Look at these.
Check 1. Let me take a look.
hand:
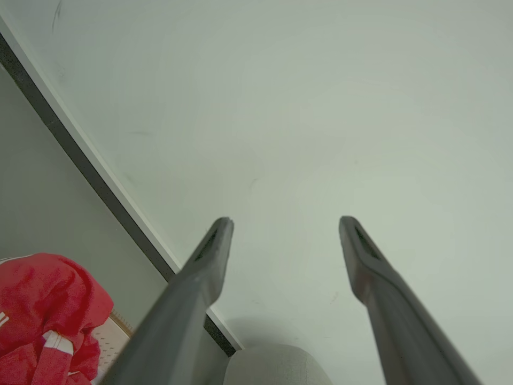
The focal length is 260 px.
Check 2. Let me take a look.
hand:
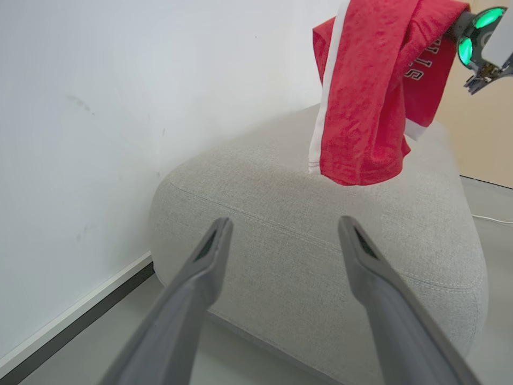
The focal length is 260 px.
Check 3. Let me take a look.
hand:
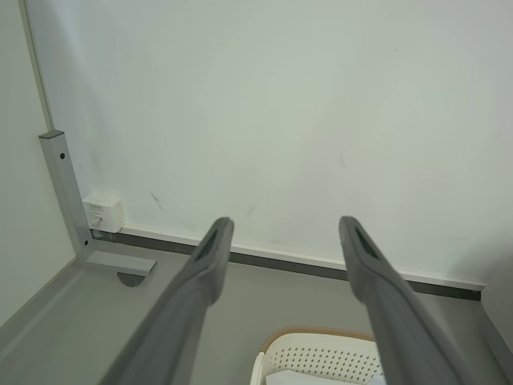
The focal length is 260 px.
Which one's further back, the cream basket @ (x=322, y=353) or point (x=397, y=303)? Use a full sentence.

Comparing point (x=397, y=303) and the cream basket @ (x=322, y=353), the more distant object is the cream basket @ (x=322, y=353).

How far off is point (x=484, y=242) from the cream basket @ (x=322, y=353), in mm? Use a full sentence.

Taking depth into account, the cream basket @ (x=322, y=353) and point (x=484, y=242) are 556 mm apart.

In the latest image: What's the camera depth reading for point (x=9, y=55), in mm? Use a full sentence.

Relative to the camera, point (x=9, y=55) sits at a depth of 438 mm.

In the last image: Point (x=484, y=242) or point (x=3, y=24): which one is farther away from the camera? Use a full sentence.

Between point (x=484, y=242) and point (x=3, y=24), the object deeper in the scene is point (x=484, y=242).

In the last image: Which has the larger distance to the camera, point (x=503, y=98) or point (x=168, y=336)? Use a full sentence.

When point (x=503, y=98) and point (x=168, y=336) are compared by camera distance, the farther is point (x=503, y=98).

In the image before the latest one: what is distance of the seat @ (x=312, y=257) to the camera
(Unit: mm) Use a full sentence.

Seen from the camera, the seat @ (x=312, y=257) lies at a depth of 347 mm.

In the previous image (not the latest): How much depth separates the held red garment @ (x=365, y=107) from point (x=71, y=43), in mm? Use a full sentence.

The additional distance from the camera to point (x=71, y=43), beyond the held red garment @ (x=365, y=107), is 161 mm.

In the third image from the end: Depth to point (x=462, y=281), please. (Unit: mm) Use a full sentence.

Measured from the camera, point (x=462, y=281) is 681 mm away.

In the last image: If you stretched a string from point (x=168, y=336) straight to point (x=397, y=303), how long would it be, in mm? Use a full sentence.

As the crow flies, point (x=168, y=336) to point (x=397, y=303) is 58 mm.

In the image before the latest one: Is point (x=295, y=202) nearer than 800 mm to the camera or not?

yes

